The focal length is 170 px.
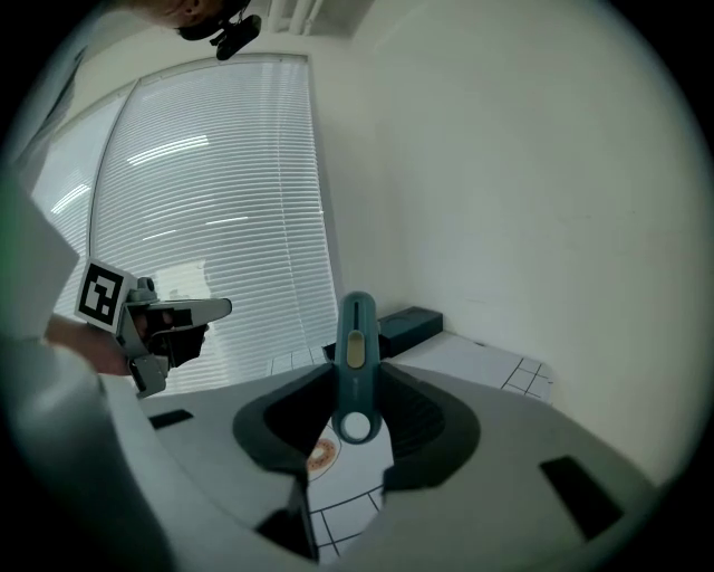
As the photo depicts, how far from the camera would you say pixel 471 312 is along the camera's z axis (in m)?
0.441

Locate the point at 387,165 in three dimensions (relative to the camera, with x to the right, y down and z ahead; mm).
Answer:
(125, -497, 621)

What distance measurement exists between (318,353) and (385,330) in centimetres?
24.4

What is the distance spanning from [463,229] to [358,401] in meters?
0.491

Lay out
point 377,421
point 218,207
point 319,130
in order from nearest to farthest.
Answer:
1. point 377,421
2. point 218,207
3. point 319,130

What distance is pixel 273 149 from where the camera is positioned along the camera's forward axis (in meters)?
0.526

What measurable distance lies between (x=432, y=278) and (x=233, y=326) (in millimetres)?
733

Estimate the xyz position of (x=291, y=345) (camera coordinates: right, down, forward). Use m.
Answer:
(-0.258, 0.242, 0.611)

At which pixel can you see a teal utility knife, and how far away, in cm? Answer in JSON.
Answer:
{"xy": [358, 359], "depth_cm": 10.2}

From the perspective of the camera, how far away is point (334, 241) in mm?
620

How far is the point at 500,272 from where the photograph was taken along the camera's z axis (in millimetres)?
346

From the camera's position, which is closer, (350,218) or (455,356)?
(455,356)

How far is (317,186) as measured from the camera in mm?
599

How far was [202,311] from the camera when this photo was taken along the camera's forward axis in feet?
0.545

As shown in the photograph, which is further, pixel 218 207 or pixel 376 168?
pixel 376 168

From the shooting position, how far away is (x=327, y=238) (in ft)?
2.002

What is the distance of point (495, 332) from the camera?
37.4 centimetres

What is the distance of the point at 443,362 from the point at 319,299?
1.561 ft
